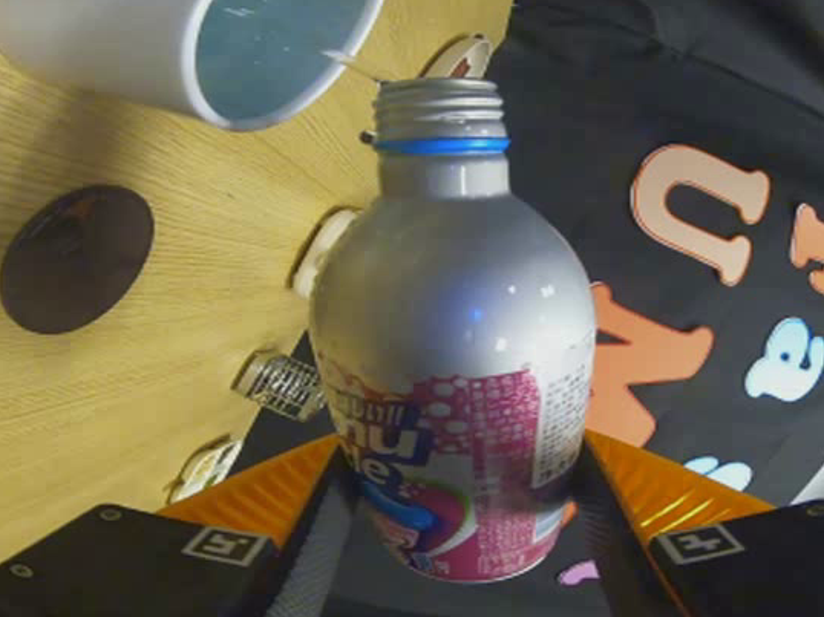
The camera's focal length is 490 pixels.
true width of the bottle @ (x=455, y=302) - 2.4 in
